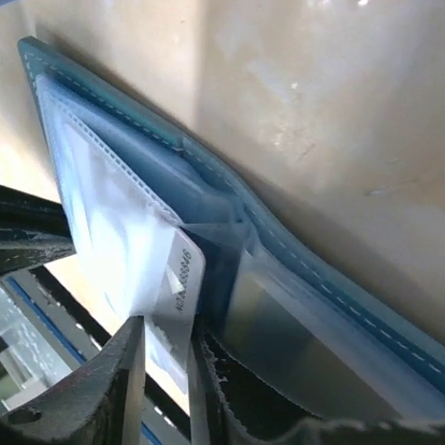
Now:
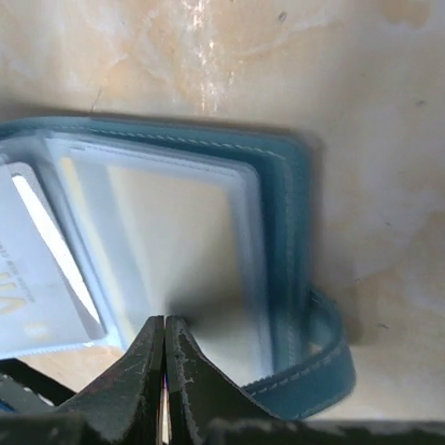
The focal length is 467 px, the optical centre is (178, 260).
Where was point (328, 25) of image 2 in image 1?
out of view
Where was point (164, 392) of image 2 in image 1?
on the gripper
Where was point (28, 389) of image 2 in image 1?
[80, 326]
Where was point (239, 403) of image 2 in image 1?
on the gripper
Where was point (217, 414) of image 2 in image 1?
on the gripper
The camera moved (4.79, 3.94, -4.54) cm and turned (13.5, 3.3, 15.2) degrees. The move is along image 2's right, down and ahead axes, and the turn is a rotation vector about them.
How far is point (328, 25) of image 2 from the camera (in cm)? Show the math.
In image 1: out of view, so can't triangulate
Estimated depth ≈ 7.9 cm
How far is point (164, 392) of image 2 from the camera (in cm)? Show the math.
In image 1: it moves with the camera, so can't triangulate
Estimated depth ≈ 10.8 cm
